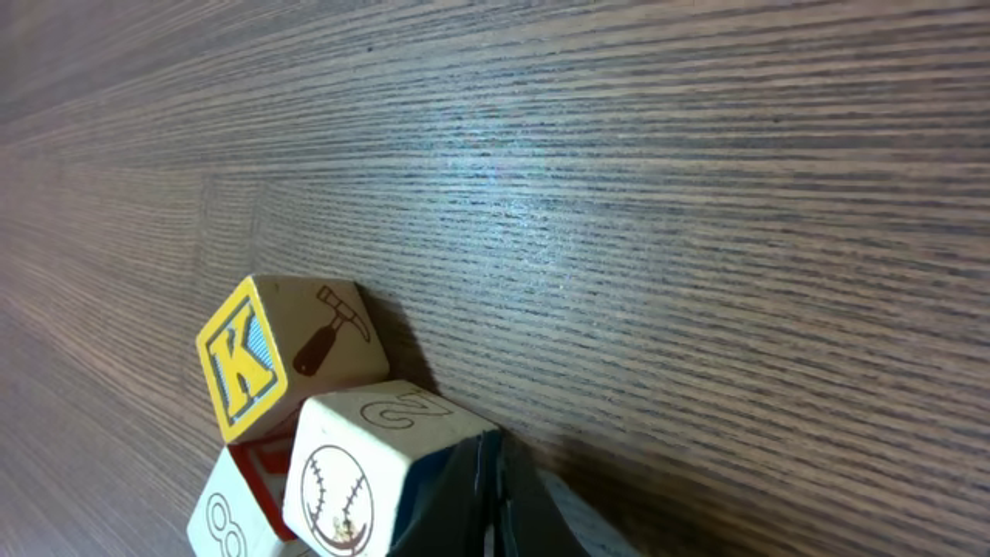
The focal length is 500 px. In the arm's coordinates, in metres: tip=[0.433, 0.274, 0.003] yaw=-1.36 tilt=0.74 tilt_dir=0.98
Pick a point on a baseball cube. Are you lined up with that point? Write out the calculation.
Baseball cube: pixel (359, 463)
Spot straight below the gripper: (522, 446)
Gap right in the image: about -0.017 m
Gap up in the image: about 0.001 m
Image right, in the arm's axes = (cos(yaw), sin(yaw)) = (cos(-1.36), sin(-1.36)) = (0.209, -0.978)
Image up, in the arm's axes = (-sin(yaw), cos(yaw)) = (0.978, 0.209)
Move = gap right * image right + gap up * image up = -0.017 * (0.209, -0.978) + 0.001 * (0.978, 0.209) = (-0.003, 0.017) m
New position = tip + move = (0.433, 0.274) + (-0.003, 0.017) = (0.430, 0.291) m
Length of the move = sqrt((-0.003)^2 + 0.017^2) = 0.017 m
Lined up (within 0.02 m)? 0.017 < 0.02, so yes
